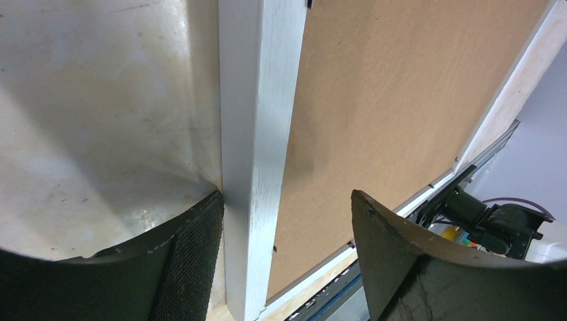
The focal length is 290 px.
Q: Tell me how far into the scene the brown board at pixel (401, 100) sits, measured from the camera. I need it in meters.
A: 0.212 meters
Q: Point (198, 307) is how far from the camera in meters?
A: 0.106 meters
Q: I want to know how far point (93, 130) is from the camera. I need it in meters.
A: 0.095 meters
